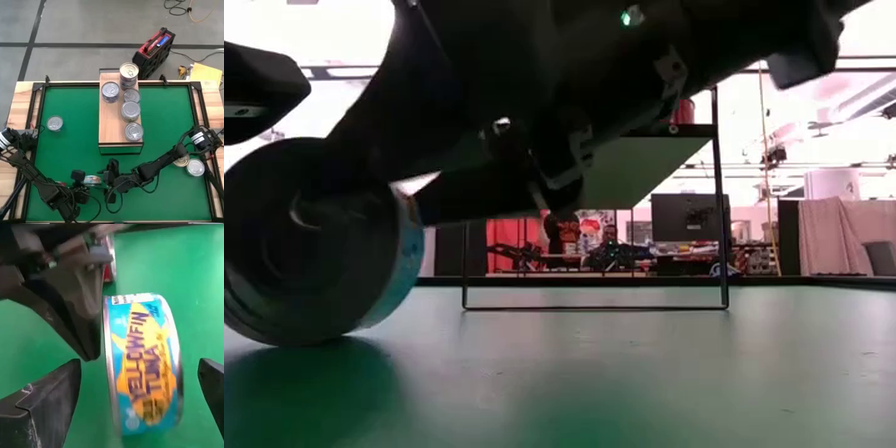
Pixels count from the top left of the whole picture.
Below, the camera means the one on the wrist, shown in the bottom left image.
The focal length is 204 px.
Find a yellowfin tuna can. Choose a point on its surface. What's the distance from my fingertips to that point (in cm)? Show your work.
Where the fingertips would meet: pixel (144, 369), depth ≈ 10.9 cm
Yellowfin tuna can: pixel (142, 364), depth ≈ 9.8 cm
Ahead = object depth - fingertip depth = 9.8 - 10.9 = -1.1 cm
Right of the fingertips ≈ -0.2 cm
Down from the fingertips ≈ -0.4 cm
Total distance = sqrt(ahead^2 + right^2 + down^2) = sqrt((-1.1)^2 + (-0.2)^2 + (-0.4)^2) = 1.2 cm
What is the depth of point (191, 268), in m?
0.28
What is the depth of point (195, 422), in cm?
14.3
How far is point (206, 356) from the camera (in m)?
0.18
